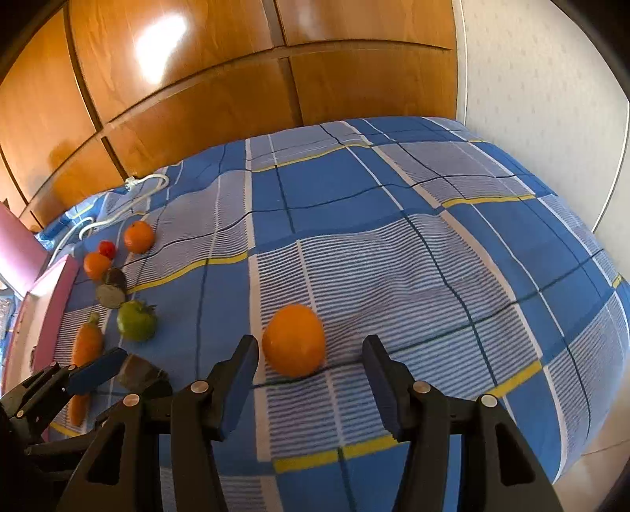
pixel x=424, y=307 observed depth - 5.2 in
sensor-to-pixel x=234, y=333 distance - 5.7 in
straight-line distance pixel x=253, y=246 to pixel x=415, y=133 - 12.1 in
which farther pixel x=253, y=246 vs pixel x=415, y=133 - pixel x=415, y=133
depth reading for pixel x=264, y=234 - 7.8 in
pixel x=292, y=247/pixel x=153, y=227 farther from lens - pixel x=153, y=227
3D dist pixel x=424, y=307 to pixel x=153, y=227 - 11.9 in
